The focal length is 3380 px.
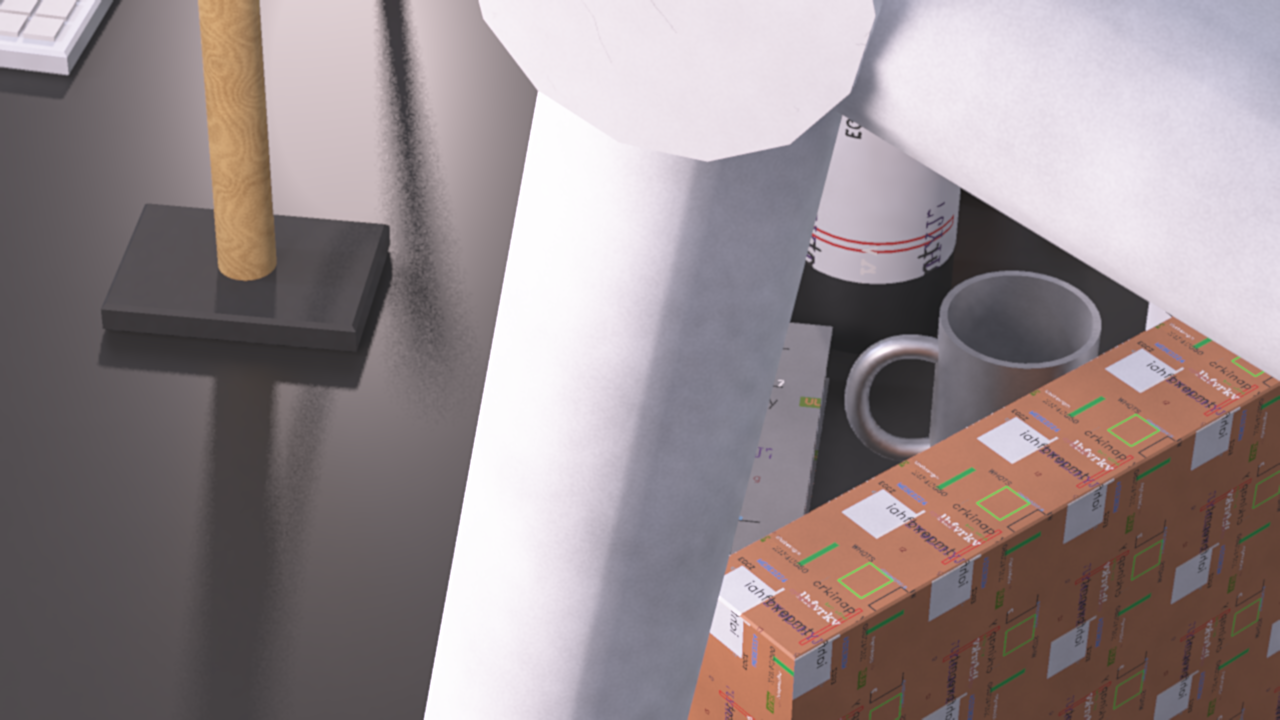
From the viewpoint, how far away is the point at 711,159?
72.8cm

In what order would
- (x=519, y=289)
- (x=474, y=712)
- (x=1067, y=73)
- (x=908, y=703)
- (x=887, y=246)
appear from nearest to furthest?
(x=1067, y=73) < (x=519, y=289) < (x=474, y=712) < (x=908, y=703) < (x=887, y=246)

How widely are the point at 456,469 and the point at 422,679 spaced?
131 mm

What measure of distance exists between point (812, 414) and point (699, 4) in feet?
2.426

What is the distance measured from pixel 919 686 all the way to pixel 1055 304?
311 mm

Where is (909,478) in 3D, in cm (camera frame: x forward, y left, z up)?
(115.6, -9.2, -4.0)

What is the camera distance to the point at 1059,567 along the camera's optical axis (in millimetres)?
1164

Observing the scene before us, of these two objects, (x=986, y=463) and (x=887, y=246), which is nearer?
(x=986, y=463)

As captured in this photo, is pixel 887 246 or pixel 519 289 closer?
pixel 519 289

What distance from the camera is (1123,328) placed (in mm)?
1536

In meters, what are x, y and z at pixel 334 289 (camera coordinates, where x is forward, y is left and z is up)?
(1.526, 0.138, 0.032)

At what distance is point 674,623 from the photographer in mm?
858

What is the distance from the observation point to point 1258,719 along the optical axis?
1.321m

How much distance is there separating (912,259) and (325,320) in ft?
0.860

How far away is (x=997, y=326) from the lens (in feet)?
4.677

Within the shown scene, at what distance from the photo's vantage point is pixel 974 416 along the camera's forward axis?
1.383 m

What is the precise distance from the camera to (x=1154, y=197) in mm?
680

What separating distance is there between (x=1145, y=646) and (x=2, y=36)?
0.730m

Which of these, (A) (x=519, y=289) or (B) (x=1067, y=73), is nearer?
(B) (x=1067, y=73)

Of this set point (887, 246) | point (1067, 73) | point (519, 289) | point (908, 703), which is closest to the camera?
point (1067, 73)

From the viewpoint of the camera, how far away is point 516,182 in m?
1.620

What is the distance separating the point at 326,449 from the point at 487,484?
0.624 meters

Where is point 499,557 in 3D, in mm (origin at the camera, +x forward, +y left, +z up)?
(848, 35, -49)
